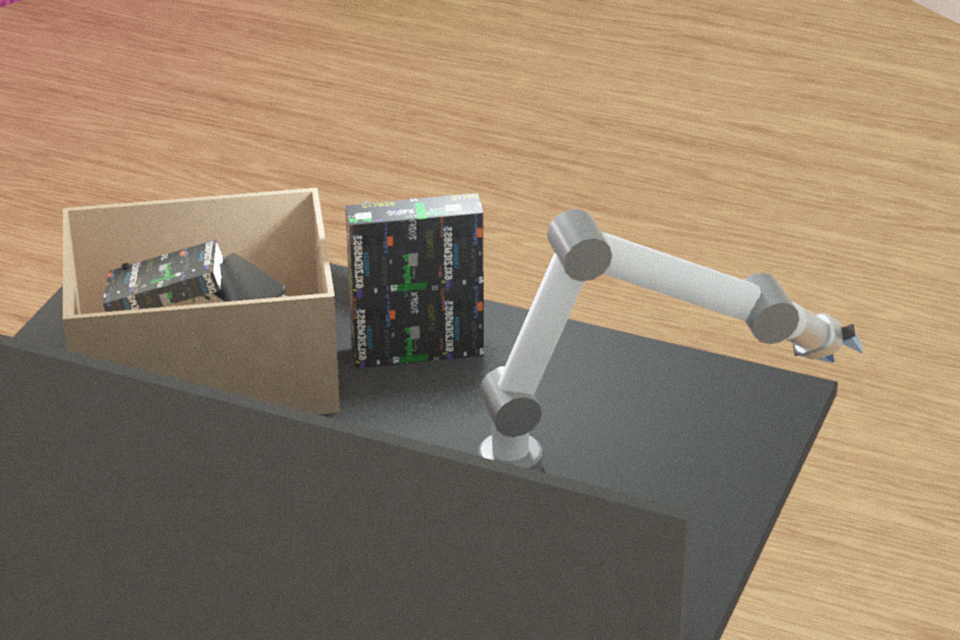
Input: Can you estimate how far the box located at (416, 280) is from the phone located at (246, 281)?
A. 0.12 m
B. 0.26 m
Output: B
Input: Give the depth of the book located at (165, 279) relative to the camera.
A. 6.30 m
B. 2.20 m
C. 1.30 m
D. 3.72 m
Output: D
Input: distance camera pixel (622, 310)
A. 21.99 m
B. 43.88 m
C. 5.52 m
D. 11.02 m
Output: C
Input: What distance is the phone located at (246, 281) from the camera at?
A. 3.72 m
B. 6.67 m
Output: A
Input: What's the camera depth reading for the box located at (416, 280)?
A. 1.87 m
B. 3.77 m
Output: B
